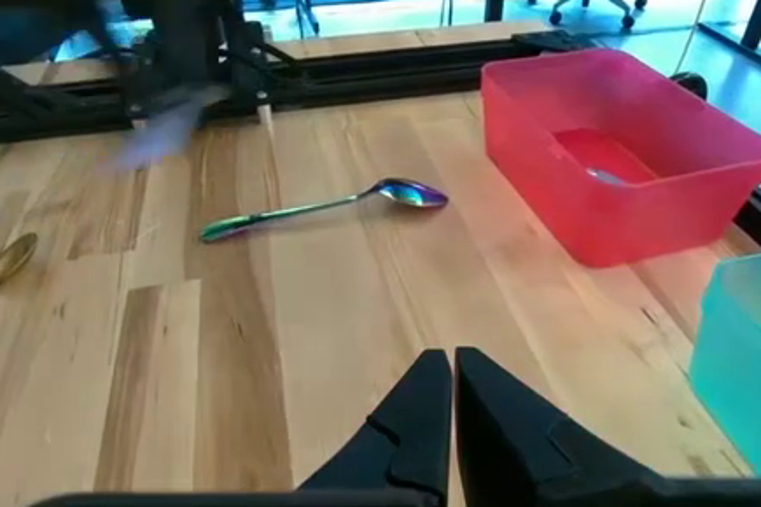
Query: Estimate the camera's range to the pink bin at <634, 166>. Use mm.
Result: Roughly 448 mm
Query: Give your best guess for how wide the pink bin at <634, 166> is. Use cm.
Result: Roughly 19.6 cm
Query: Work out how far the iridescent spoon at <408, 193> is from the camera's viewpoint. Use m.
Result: Roughly 0.402 m
